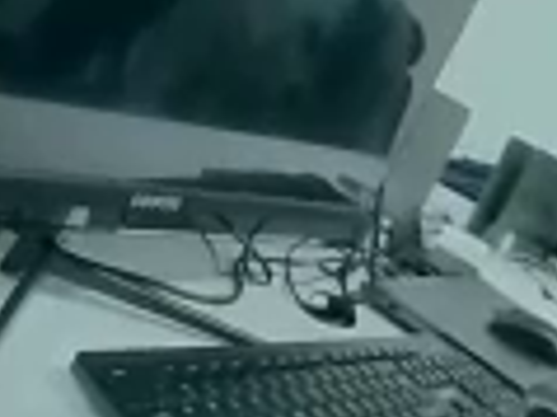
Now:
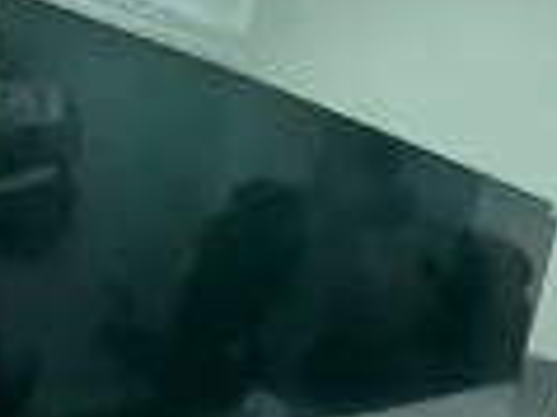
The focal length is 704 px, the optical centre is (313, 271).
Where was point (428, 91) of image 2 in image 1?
out of view
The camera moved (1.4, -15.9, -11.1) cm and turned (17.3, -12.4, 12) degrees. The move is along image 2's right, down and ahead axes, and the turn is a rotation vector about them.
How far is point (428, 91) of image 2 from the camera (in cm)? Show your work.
Match in image 1: out of view, so can't triangulate
Depth ≈ 315.0 cm
